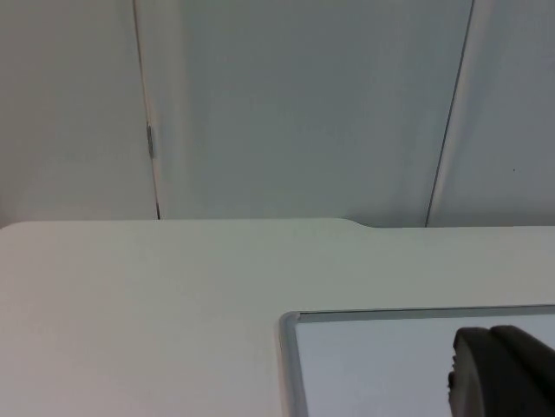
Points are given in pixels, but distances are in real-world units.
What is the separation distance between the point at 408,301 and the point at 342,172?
8.66 inches

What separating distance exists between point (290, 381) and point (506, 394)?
17.36 inches

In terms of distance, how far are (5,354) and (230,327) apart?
22.2 cm

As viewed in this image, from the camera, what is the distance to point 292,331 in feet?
1.866

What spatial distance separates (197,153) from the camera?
0.723 meters

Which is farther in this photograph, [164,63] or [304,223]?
[304,223]

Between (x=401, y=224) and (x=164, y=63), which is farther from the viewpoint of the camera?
(x=401, y=224)

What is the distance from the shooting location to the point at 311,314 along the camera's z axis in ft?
1.945

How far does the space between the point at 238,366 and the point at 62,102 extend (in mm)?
395

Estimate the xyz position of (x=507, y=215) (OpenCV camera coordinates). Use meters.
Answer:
(0.349, -0.005, 0.824)

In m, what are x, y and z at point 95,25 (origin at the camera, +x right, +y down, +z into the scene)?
(-0.212, -0.221, 0.615)

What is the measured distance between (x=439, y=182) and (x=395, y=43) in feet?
0.732

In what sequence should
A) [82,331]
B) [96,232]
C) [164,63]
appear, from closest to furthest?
[82,331] → [164,63] → [96,232]

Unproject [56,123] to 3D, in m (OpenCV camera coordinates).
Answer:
(-0.285, -0.121, 0.684)

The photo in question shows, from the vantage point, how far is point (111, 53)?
0.636 m

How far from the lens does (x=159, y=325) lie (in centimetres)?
57.5

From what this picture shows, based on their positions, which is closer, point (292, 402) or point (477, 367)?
point (477, 367)

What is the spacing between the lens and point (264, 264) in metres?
0.684

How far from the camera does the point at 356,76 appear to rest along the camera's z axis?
0.678 m

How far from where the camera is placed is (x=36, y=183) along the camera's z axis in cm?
73.2

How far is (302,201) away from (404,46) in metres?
0.253

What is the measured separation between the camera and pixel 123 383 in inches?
19.81

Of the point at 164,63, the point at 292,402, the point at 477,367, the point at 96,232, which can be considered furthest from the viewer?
the point at 96,232
